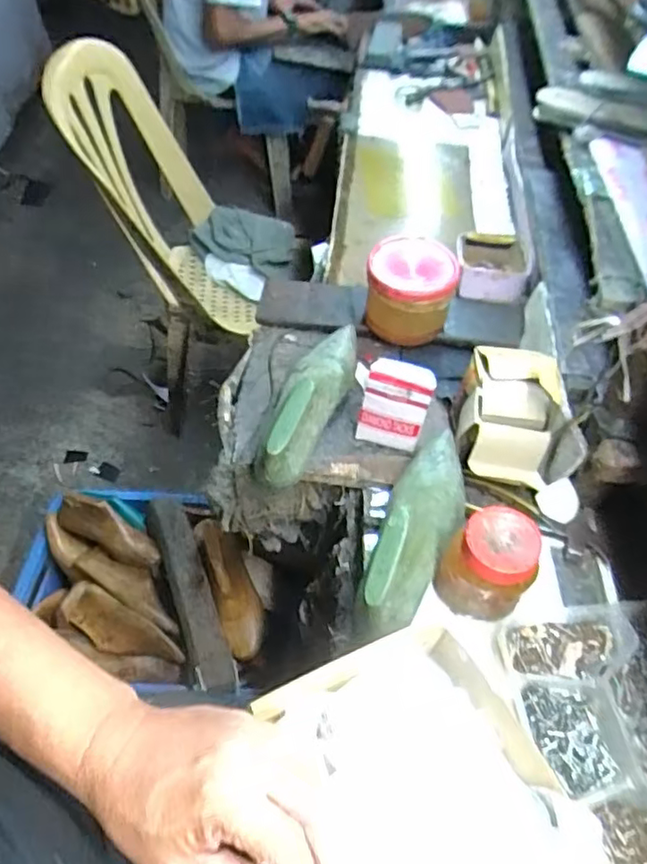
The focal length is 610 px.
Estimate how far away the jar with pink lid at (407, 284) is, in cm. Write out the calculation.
Opposite edges: (412, 236), (412, 346)
Real size ≈ 15.0 cm
Size in the image = 346 - 236 = 110 px
Depth = focal length × real size / size in the image = 610 × 15.0 / 110 = 83.2 cm
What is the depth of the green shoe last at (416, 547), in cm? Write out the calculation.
Opposite edges: (449, 428), (379, 638)
Real size ≈ 22.3 cm
Size in the image = √((449 - 379)² + (638 - 428)²) = 221 px
Depth = focal length × real size / size in the image = 610 × 22.3 / 221 = 61.6 cm
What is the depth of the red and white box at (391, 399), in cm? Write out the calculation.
Opposite edges: (405, 362), (384, 446)
Real size ≈ 10.2 cm
Size in the image = √((405 - 384)² + (446 - 362)²) = 87 px
Depth = focal length × real size / size in the image = 610 × 10.2 / 87 = 71.5 cm
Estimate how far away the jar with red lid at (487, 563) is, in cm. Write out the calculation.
Opposite edges: (525, 514), (453, 612)
Real size ≈ 11.8 cm
Size in the image = √((525 - 453)² + (612 - 514)²) = 122 px
Depth = focal length × real size / size in the image = 610 × 11.8 / 122 = 59.0 cm
